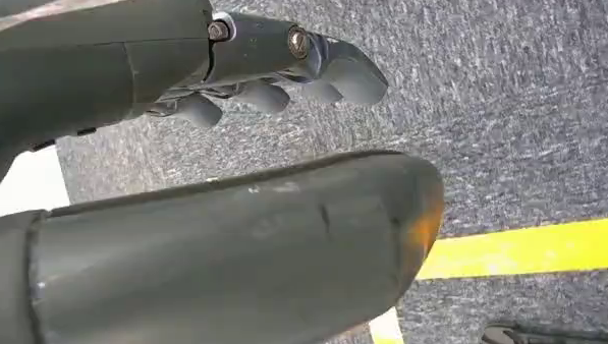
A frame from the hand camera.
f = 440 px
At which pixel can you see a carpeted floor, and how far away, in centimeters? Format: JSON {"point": [527, 88], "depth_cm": 52}
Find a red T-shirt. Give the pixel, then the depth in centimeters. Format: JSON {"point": null, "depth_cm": null}
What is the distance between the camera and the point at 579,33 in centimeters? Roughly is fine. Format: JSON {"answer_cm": 49}
